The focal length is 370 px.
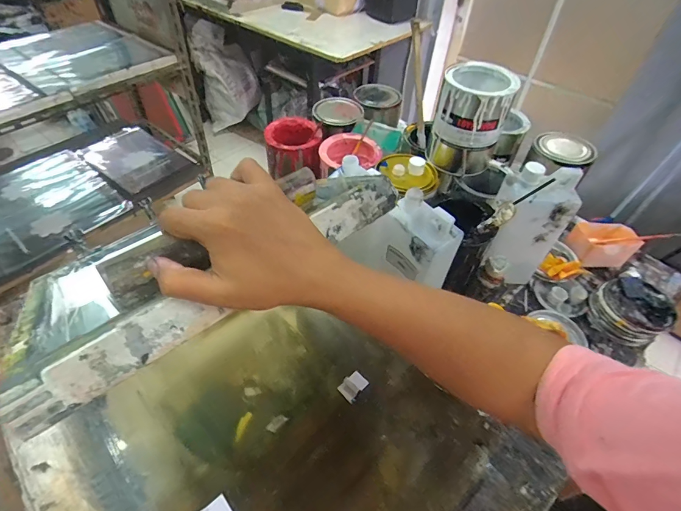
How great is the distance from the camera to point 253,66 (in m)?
2.370

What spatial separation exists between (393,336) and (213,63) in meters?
2.316

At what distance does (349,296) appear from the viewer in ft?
0.970

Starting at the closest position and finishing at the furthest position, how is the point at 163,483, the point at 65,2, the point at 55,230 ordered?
1. the point at 163,483
2. the point at 55,230
3. the point at 65,2

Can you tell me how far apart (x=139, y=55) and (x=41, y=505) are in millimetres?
1545

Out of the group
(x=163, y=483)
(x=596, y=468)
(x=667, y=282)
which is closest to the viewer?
(x=596, y=468)

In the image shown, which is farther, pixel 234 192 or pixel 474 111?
pixel 474 111

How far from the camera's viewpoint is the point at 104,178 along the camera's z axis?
1316mm

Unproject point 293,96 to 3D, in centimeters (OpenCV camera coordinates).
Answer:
(-26.0, -87.6, 202.9)

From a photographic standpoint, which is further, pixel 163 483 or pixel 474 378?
pixel 163 483

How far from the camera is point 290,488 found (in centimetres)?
59.2

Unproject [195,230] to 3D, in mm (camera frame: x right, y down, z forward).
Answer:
(-105, -18, 269)

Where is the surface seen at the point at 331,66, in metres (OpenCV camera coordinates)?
(-0.042, -0.835, 1.634)

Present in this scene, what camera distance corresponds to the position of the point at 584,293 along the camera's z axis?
65.1 cm

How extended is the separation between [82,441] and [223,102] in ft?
7.212

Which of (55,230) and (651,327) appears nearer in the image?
(651,327)

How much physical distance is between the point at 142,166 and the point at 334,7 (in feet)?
3.903

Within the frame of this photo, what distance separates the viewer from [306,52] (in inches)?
63.56

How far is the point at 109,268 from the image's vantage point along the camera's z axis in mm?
262

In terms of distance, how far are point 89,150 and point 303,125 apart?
1186 millimetres

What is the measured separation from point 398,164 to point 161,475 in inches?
21.77

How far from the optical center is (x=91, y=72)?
131.2 centimetres

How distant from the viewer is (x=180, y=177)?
146.1cm
